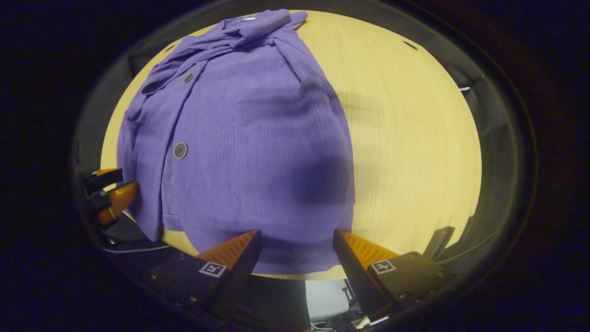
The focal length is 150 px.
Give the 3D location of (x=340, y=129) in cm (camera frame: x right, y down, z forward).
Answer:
(4.0, -4.0, 12.3)

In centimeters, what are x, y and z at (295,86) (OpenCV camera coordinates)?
(0.0, -9.8, 13.1)

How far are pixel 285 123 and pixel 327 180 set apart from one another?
68mm

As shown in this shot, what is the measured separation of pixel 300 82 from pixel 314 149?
0.084 meters

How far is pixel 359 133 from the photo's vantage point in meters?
0.138

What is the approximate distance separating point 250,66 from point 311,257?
256mm

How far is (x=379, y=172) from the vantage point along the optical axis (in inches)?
5.34

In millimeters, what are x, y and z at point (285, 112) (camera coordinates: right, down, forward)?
(-10, -61, 128)

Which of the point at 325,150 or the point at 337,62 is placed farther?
the point at 337,62

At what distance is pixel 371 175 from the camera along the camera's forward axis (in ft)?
0.444

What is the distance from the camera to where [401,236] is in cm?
13.1

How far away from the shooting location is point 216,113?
128 millimetres

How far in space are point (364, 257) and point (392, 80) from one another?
249 millimetres

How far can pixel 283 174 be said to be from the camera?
12.3 cm

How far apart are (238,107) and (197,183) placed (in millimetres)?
95

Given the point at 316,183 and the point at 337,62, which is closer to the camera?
the point at 316,183

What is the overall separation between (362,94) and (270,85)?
0.108 metres

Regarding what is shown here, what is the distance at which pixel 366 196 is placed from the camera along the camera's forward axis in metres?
0.134

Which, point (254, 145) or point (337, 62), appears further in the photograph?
point (337, 62)

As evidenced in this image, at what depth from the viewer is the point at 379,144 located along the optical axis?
0.450 feet

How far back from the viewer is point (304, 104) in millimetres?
123
